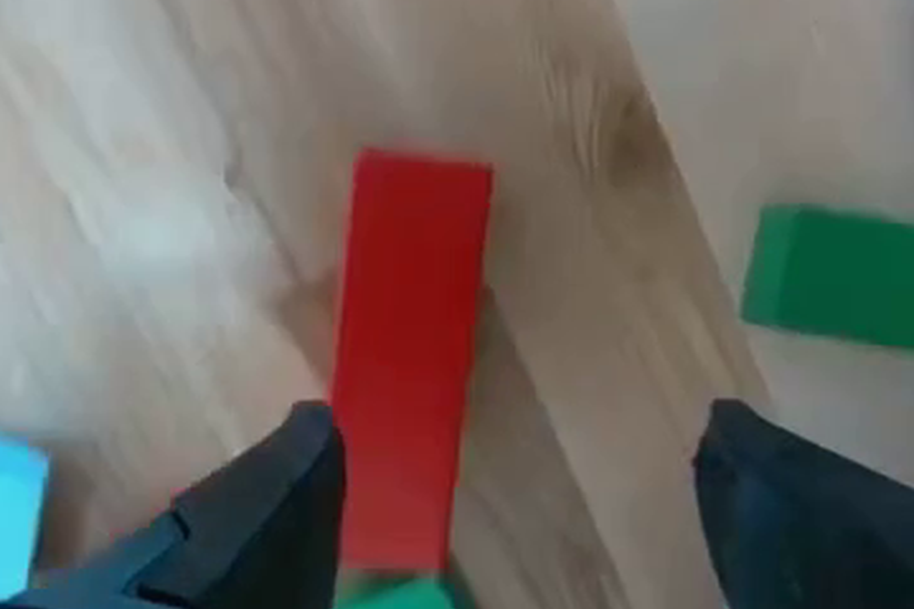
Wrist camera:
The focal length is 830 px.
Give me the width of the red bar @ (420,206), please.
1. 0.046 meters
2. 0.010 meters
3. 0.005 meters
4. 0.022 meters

4

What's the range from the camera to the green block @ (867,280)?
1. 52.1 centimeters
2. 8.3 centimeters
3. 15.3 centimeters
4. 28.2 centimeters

3

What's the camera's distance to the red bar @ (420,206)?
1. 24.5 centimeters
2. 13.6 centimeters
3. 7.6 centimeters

2

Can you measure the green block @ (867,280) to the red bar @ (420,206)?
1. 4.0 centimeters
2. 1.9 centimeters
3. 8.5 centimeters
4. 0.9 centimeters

3

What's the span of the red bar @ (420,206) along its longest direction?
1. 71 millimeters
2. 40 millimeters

1

